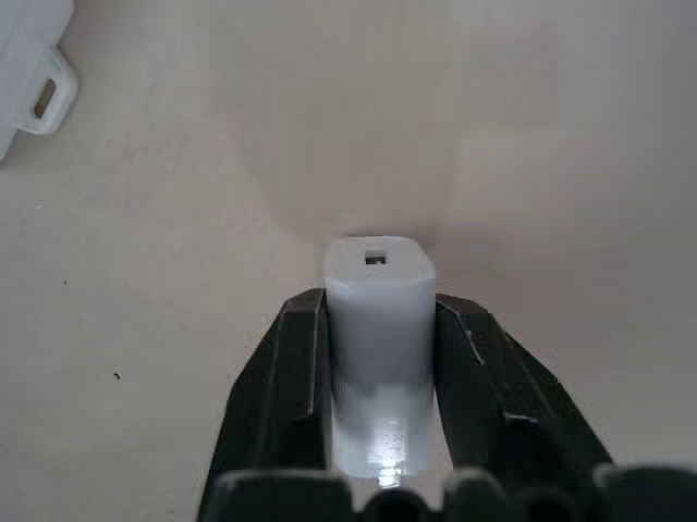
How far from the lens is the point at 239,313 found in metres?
0.124

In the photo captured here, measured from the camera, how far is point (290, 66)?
0.330 ft

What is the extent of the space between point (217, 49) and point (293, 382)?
0.260 feet

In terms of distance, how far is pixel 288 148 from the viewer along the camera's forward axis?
108mm

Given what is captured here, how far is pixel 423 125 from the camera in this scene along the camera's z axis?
10.4cm

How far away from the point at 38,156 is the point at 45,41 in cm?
3.0

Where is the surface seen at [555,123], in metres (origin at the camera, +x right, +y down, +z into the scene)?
(0.051, -0.033, 0.103)

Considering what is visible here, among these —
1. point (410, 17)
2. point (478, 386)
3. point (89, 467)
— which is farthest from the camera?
point (89, 467)

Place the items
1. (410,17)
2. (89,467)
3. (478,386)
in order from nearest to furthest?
1. (478,386)
2. (410,17)
3. (89,467)

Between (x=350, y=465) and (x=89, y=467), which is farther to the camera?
(x=89, y=467)

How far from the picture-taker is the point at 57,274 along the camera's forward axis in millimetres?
123

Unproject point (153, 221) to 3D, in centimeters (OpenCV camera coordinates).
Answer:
(-5.1, -1.1, 11.6)

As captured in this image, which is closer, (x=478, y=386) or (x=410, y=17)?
(x=478, y=386)

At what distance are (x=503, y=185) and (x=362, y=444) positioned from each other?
0.231ft

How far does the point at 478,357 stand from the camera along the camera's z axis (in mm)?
69

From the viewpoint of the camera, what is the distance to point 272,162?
10.9 cm

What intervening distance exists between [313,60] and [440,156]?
0.038 metres

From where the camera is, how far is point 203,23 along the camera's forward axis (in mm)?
98

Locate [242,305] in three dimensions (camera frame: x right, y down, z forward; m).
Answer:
(-0.029, 0.013, 0.123)

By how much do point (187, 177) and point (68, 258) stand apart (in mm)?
44

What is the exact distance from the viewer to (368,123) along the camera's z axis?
0.343 feet

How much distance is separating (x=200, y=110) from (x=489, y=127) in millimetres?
70

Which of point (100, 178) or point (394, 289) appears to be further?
point (100, 178)
